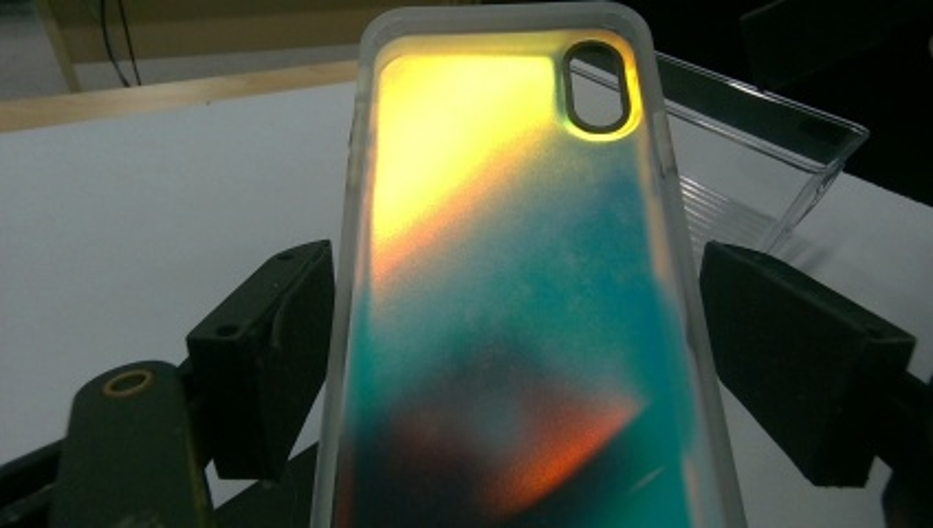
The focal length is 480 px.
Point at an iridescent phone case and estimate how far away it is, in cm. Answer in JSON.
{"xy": [522, 408], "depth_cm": 7.9}
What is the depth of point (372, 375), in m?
0.08
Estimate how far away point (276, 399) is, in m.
0.07
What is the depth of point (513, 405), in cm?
7.9
